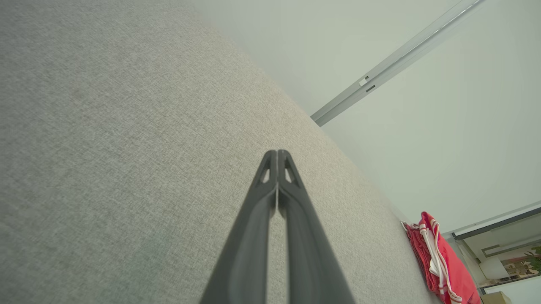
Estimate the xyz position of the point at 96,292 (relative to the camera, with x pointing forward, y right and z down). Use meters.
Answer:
(0.106, -0.094, 0.079)

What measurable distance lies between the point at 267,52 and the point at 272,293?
0.63m

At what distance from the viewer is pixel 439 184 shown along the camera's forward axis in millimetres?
847

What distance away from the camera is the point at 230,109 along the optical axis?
0.25 m

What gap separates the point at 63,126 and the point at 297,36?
596 millimetres

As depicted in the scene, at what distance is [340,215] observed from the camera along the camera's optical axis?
11.83 inches

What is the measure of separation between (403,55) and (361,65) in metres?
0.11

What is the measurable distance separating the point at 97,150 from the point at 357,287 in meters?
0.30

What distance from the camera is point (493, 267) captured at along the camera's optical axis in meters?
2.73

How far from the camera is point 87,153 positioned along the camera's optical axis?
0.428 ft

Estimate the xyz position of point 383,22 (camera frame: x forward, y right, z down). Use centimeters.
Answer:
(53.2, 29.9, -33.0)

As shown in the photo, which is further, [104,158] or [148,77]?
[148,77]

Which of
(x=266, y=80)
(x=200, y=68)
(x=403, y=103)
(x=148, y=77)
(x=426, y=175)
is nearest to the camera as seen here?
(x=148, y=77)

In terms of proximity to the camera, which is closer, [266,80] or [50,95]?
[50,95]

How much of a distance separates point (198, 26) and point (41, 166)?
0.28 meters

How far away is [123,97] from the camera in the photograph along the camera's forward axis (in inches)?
6.53

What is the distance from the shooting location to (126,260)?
0.12 meters

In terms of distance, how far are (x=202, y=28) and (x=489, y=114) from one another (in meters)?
0.88

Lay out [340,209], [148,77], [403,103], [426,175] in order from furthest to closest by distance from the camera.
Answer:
1. [426,175]
2. [403,103]
3. [340,209]
4. [148,77]

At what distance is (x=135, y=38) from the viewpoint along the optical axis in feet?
0.68

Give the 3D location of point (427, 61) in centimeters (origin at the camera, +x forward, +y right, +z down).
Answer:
(57.9, 45.3, -24.9)

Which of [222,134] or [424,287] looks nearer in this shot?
[222,134]

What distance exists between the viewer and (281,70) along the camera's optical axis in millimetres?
666
